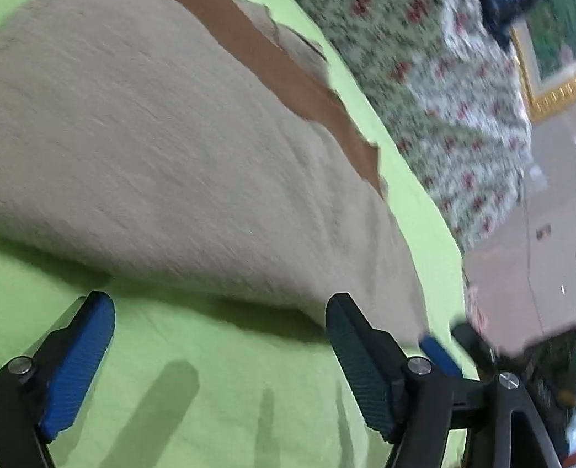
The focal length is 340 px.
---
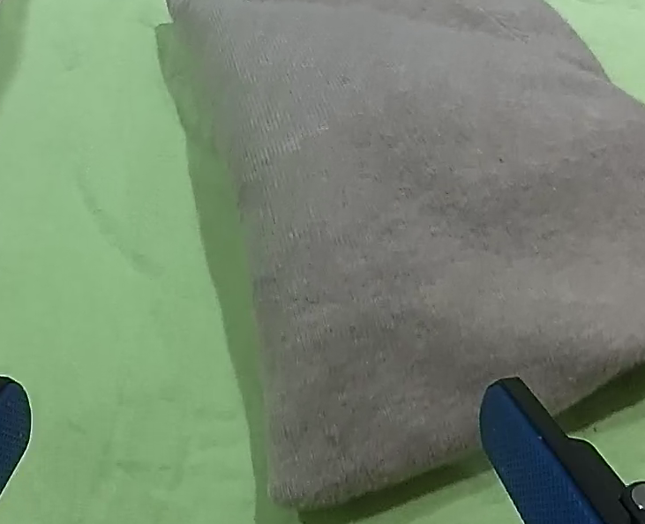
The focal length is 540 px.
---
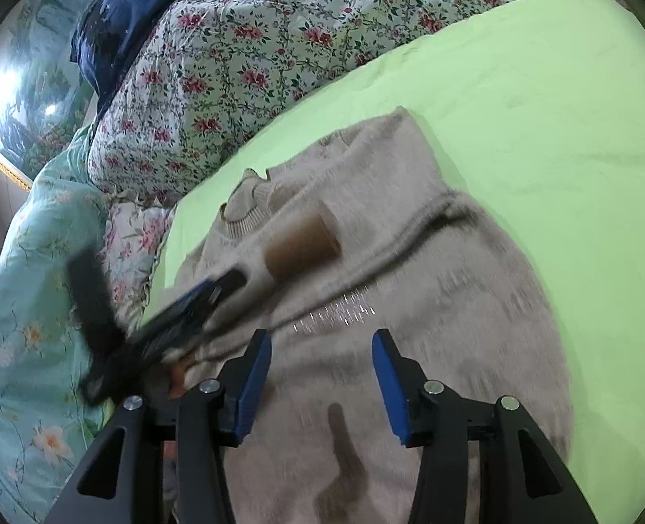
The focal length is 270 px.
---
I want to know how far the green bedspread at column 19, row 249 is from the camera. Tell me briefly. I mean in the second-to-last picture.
Close to 26.8 cm.
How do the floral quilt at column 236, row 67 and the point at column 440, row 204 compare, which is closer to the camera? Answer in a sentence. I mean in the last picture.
Pretty sure it's the point at column 440, row 204.
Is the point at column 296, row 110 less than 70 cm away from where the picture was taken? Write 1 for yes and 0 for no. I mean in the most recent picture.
1
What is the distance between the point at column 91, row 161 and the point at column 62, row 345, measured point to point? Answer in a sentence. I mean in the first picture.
It comes to 5.9 cm.
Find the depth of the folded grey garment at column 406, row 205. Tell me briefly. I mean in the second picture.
21.0 cm or so.
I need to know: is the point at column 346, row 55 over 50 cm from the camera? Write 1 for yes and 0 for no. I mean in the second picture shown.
0
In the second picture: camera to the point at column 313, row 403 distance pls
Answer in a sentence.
I'd estimate 18.2 cm.
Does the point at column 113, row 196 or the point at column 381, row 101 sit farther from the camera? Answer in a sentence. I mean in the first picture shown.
The point at column 381, row 101 is deeper.
